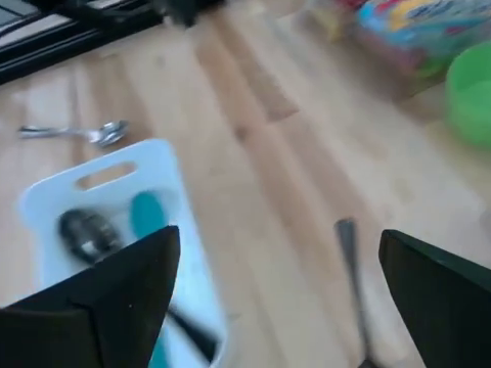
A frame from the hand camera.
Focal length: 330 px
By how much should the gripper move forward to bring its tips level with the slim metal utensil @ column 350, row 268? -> About 5.8 inches.
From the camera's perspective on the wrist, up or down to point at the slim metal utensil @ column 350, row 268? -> Down.
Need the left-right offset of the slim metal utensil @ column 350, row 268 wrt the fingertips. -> 3.0 inches right.
